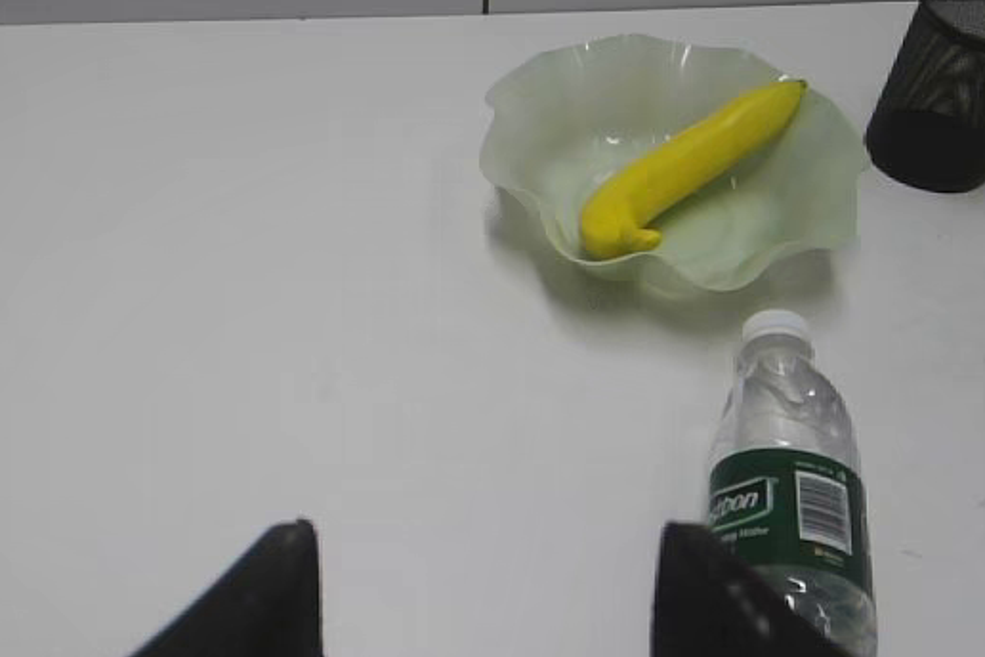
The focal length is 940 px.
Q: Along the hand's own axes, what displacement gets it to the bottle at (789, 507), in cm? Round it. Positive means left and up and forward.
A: (-11, -10, 19)
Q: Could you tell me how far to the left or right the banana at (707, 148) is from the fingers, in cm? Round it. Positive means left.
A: -13
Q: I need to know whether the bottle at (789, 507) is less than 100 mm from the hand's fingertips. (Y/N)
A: N
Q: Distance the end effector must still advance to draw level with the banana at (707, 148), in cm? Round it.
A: 43
